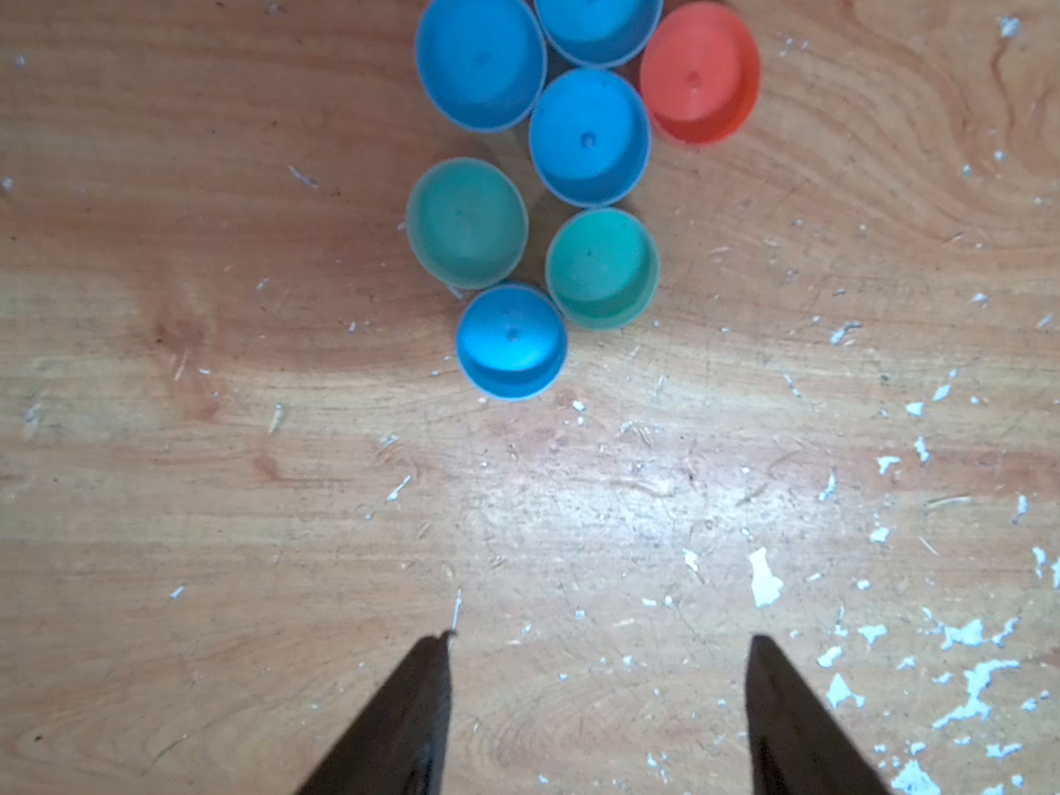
The red cap at (703, 54) is approximately 26 mm in width.
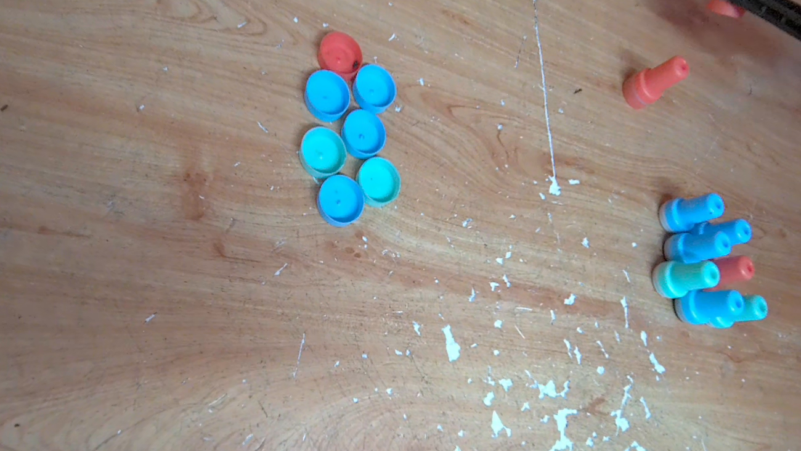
The blue cap at (329, 99) is approximately 27 mm in width.
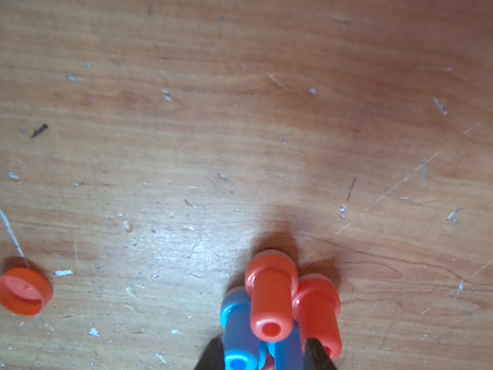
The orange plastic stamp at (271, 279) is approximately 19 mm in width.
